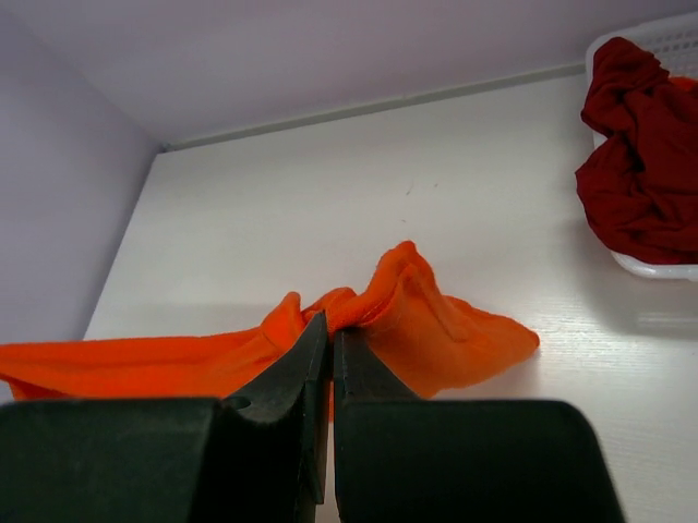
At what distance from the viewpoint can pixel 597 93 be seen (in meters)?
0.497

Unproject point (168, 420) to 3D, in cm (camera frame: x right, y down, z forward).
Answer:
(-1.4, 1.2, 3.3)

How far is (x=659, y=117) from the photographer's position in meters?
0.451

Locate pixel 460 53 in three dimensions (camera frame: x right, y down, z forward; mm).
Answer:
(184, -353, 718)

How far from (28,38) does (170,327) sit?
2.015 ft

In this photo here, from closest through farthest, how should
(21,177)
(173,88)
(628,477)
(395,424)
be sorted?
(395,424) < (628,477) < (21,177) < (173,88)

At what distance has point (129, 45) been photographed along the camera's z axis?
2.650 feet

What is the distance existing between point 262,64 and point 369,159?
27.8 centimetres

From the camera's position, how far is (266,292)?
0.719 metres

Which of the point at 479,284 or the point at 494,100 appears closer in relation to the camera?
the point at 479,284

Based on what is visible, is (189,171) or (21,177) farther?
(189,171)

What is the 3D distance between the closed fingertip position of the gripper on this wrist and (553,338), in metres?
0.452

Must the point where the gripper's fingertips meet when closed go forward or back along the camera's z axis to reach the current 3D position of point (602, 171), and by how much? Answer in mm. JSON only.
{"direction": "forward", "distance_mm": 315}

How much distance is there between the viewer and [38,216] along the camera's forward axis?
81.1 centimetres

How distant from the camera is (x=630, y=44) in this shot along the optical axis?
0.518 meters

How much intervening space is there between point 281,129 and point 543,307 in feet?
2.093

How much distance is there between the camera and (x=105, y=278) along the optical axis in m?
0.930

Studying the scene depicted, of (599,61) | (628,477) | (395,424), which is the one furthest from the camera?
(599,61)

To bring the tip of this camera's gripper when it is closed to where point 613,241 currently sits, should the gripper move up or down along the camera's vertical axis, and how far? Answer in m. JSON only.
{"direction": "up", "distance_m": 0.043}

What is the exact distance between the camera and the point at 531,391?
0.502 m

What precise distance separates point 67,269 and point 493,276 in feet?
2.658

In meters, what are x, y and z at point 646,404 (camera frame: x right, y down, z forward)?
(0.315, 0.150, 0.455)

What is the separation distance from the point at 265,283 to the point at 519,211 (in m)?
0.415

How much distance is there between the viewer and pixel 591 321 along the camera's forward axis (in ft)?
1.673

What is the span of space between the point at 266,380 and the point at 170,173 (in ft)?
3.292

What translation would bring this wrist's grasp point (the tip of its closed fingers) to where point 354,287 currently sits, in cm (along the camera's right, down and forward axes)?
(1.1, 1.5, 50.9)

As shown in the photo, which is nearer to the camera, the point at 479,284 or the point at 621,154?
the point at 621,154
